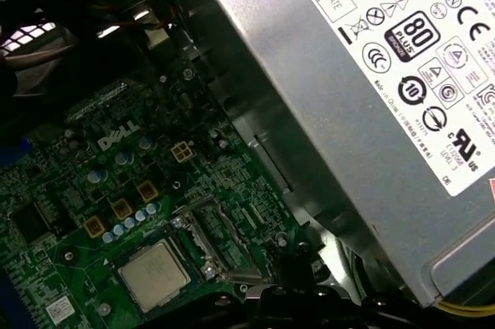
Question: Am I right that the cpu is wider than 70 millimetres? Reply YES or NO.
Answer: NO

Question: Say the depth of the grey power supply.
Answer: 77 millimetres

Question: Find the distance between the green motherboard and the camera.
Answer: 204 millimetres

